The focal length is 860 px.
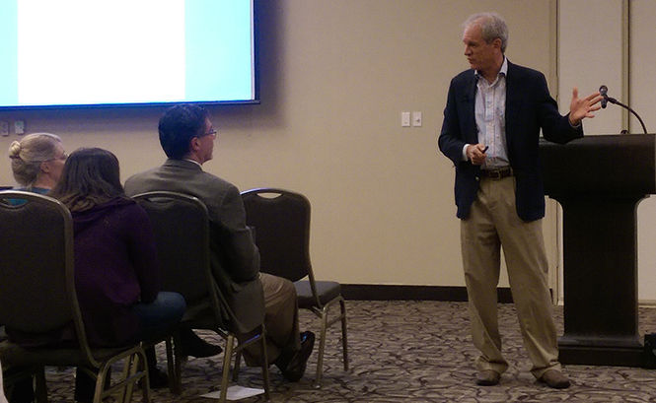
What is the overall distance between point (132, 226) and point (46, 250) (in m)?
0.29

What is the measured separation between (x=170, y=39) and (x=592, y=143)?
11.6 feet

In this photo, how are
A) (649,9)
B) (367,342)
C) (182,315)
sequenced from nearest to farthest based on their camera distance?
(182,315), (367,342), (649,9)

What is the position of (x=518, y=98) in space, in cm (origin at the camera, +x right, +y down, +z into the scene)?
(78, -42, 352)

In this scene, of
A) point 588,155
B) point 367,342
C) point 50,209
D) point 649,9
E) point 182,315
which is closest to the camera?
point 50,209

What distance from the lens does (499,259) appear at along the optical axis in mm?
3705

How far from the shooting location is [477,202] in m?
3.59

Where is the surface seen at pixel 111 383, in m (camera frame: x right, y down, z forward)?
(-0.94, 0.79, 3.73)

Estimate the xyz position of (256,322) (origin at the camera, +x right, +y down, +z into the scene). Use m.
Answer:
(-0.27, 0.46, 3.29)

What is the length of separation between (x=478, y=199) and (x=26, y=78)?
426 centimetres

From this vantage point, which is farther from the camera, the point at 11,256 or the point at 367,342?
the point at 367,342

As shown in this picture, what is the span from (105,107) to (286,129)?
139cm

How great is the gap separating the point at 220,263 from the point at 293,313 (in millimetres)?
567

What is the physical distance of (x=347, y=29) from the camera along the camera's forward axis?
20.4 feet

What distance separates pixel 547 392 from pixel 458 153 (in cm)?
103

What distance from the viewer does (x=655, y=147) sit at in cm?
372

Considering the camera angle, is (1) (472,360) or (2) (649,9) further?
(2) (649,9)

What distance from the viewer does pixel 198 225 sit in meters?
3.05

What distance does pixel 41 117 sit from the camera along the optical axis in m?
6.68

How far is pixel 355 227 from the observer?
629cm

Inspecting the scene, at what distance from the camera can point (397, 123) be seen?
6180mm

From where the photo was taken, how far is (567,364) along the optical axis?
399 cm

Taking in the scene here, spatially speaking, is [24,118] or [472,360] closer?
[472,360]
